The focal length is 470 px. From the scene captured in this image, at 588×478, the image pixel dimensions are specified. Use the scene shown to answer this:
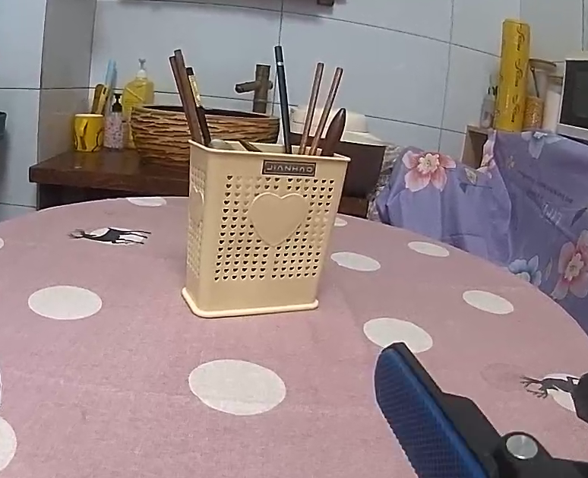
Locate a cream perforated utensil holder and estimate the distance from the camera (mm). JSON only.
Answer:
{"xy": [267, 232], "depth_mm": 420}

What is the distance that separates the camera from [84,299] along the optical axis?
40.8cm

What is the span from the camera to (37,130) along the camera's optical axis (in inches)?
38.30

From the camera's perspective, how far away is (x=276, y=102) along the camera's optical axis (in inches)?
56.51

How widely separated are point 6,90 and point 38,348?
0.904m

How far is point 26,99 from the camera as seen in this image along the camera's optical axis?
0.945 metres

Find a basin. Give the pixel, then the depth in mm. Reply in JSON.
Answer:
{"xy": [163, 137], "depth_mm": 1024}

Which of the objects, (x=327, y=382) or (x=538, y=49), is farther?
(x=538, y=49)

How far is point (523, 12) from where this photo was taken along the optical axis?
1428 mm

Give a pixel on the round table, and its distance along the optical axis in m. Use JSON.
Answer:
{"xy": [111, 437], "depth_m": 0.249}

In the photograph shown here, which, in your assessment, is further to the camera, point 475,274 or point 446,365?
point 475,274

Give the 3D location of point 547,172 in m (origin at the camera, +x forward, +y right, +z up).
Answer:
(1.105, 0.687, 0.163)

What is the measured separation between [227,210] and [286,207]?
5.6 cm

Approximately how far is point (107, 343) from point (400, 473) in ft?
0.794

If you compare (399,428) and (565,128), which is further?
(565,128)

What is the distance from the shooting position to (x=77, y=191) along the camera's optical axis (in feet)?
3.291

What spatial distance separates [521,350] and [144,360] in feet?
1.229

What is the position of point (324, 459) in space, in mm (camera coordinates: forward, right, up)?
(269, 24, -136)

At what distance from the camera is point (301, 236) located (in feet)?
1.448

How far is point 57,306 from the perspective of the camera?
15.13 inches
